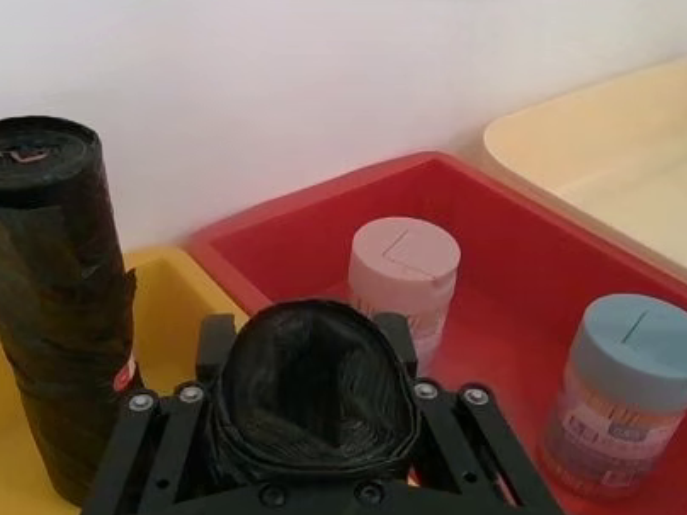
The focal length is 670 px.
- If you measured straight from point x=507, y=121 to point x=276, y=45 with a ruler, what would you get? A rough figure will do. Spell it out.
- twenty-one centimetres
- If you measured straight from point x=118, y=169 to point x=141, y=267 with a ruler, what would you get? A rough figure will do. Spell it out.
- five centimetres
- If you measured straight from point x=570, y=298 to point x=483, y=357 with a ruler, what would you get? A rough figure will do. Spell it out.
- six centimetres
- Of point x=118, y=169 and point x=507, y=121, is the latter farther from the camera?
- yep
